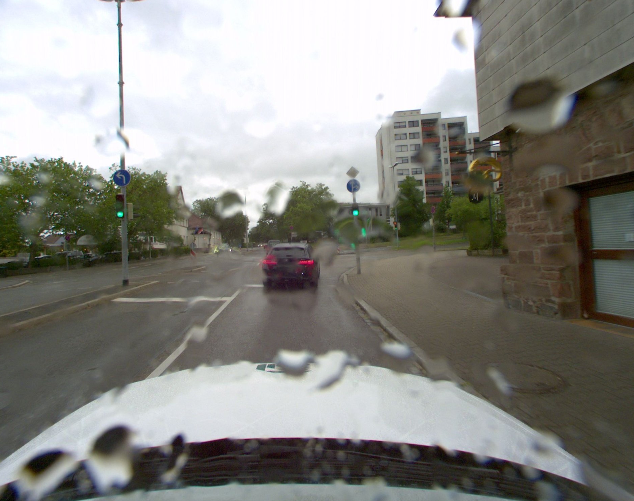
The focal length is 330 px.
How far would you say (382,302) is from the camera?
7.79m

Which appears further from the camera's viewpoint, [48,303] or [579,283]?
[48,303]

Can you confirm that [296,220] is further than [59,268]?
Yes

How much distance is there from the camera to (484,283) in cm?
949

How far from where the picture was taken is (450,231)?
6811cm

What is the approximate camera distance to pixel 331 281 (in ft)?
41.1

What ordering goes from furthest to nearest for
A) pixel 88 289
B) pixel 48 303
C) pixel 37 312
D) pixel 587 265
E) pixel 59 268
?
pixel 59 268
pixel 88 289
pixel 48 303
pixel 37 312
pixel 587 265

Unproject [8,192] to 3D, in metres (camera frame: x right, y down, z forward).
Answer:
(-30.27, -5.61, 28.44)

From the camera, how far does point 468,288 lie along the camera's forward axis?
9046 millimetres

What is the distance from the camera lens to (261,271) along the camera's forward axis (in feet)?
32.5

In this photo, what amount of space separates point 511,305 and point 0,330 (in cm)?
906

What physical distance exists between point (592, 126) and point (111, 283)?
46.9ft

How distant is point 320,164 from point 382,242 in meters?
41.7

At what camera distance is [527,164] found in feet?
20.0

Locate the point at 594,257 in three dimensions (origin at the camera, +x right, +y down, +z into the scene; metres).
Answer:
(4.15, 0.10, 5.52)

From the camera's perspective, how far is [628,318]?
4892mm

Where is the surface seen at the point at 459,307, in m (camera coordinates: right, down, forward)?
(2.68, 1.07, 6.74)

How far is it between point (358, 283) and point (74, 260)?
34.9 m

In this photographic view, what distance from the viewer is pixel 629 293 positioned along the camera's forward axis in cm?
498

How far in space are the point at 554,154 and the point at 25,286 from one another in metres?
19.4

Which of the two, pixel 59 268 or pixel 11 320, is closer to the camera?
pixel 11 320

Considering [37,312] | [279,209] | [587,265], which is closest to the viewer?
[587,265]

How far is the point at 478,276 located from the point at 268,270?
6567 millimetres
